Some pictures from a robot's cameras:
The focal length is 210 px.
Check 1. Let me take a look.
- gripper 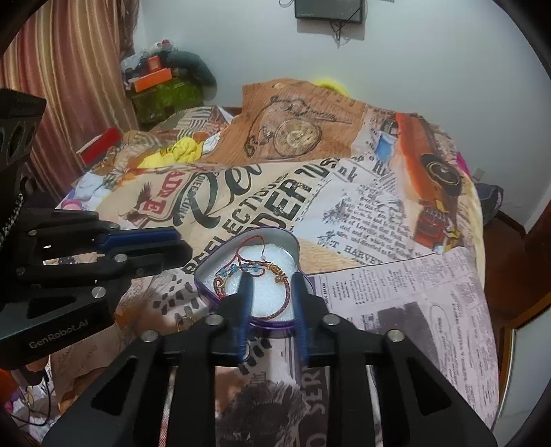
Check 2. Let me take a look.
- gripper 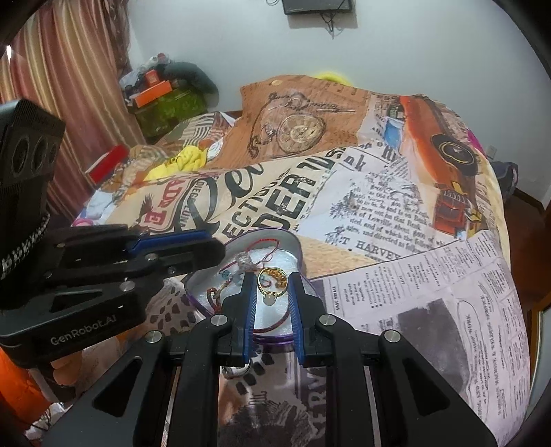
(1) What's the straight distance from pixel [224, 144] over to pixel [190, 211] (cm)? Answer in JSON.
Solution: {"answer_cm": 39.1}
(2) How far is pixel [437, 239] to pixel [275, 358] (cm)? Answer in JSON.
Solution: {"answer_cm": 20.5}
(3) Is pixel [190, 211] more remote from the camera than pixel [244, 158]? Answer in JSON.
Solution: {"answer": false}
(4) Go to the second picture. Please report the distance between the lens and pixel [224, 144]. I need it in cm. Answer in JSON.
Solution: {"answer_cm": 60.9}
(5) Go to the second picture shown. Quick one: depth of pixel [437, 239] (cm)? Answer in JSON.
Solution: {"answer_cm": 18.1}
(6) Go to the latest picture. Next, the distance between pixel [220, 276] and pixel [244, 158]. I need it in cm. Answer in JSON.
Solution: {"answer_cm": 43.3}
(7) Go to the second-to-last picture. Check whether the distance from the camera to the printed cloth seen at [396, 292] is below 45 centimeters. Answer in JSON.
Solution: {"answer": true}
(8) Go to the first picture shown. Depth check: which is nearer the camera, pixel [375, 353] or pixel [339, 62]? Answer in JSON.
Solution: {"answer": "pixel [375, 353]"}
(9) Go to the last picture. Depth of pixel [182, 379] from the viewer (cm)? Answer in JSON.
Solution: {"answer_cm": 4.8}
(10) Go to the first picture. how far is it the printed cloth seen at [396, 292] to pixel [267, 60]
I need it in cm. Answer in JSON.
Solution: {"answer_cm": 154.5}
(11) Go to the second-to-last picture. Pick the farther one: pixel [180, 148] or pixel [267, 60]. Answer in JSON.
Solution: {"answer": "pixel [267, 60]"}
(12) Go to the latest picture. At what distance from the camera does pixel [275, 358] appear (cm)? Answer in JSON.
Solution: {"answer_cm": 13.6}
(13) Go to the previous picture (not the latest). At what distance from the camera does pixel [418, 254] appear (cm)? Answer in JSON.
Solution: {"answer_cm": 21.9}
